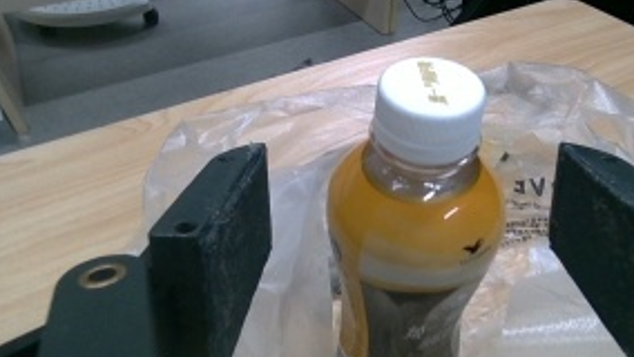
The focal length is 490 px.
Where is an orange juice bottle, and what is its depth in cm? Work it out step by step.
Position in the image: (416, 239)
Opposite edges: (330, 236), (504, 225)
Size in pixels = √((504 - 330)² + (236 - 225)²) = 174 px
Real size ≈ 5.3 cm
Depth = focal length · real size / size in pixels = 490 · 5.3 / 174 = 14.9 cm
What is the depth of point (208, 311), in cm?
6.9
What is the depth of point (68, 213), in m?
0.31
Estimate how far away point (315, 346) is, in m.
0.19
